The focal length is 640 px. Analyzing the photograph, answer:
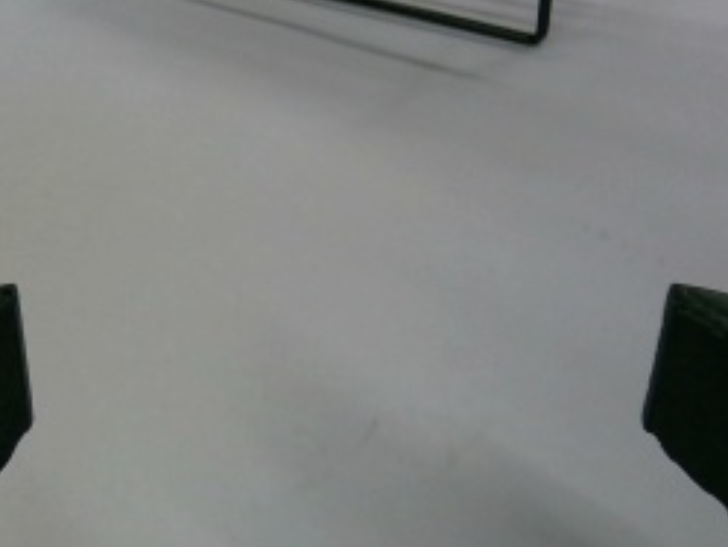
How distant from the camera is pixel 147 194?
0.210 metres

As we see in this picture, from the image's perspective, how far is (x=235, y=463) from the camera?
14.4 centimetres

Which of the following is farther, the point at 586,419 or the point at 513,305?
the point at 513,305

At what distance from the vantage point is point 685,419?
9.0 cm

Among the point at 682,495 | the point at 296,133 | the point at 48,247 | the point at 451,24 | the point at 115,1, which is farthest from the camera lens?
the point at 115,1

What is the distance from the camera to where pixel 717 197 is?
0.181 metres

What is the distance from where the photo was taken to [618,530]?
12.9 cm

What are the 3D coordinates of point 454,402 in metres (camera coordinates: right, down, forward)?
(0.020, 0.029, 0.149)

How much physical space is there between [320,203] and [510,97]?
75 millimetres

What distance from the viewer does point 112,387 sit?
161 millimetres

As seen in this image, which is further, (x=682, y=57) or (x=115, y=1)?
(x=115, y=1)

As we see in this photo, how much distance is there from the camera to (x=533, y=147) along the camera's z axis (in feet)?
0.662

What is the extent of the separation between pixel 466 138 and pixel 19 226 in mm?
154

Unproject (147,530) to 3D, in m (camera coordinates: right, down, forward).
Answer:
(-0.048, 0.057, 0.135)

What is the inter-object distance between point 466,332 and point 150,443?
0.082m

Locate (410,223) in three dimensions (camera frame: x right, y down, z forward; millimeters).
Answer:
(13, -14, 187)

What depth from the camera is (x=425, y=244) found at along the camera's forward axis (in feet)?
0.594

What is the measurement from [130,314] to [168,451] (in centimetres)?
4.7

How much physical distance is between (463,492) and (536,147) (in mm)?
111

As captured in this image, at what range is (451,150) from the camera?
20.5 centimetres

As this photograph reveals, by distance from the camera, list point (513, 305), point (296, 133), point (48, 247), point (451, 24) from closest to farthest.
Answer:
point (513, 305) < point (48, 247) < point (296, 133) < point (451, 24)

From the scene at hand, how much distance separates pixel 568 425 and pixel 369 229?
0.076 meters
